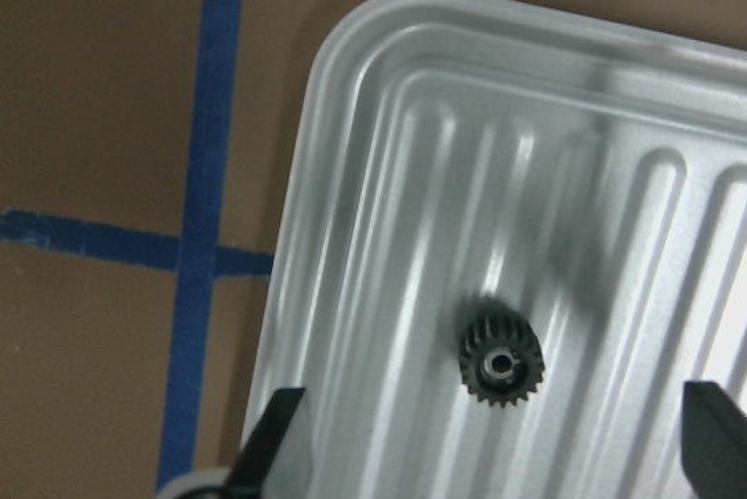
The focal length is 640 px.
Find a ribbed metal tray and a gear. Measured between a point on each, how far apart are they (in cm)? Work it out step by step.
Ribbed metal tray: pixel (664, 196), depth: about 16.4 cm
Gear: pixel (501, 357), depth: about 16.6 cm
Difference across the image: about 5.9 cm
Depth difference = 16.6 - 16.4 = 0.2 cm
Distance = sqrt(difference across the image^2 + depth difference^2) = sqrt(5.9^2 + 0.2^2) = 5.9 cm
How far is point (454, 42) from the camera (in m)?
0.16
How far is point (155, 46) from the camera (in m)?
0.16
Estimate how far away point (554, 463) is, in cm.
17.9
